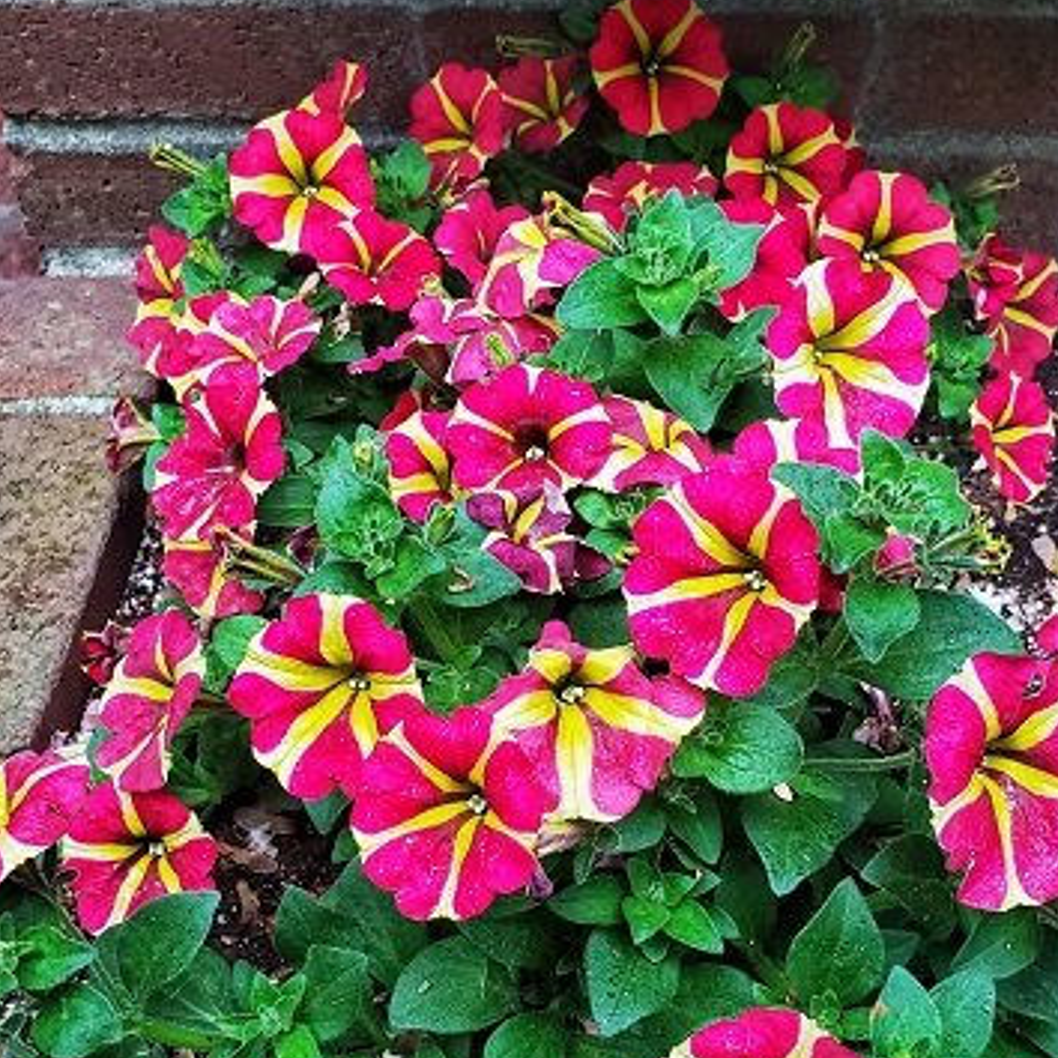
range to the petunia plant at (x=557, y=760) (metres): 0.782
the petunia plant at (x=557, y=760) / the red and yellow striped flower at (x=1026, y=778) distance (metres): 0.137
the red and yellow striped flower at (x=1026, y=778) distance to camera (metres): 0.792
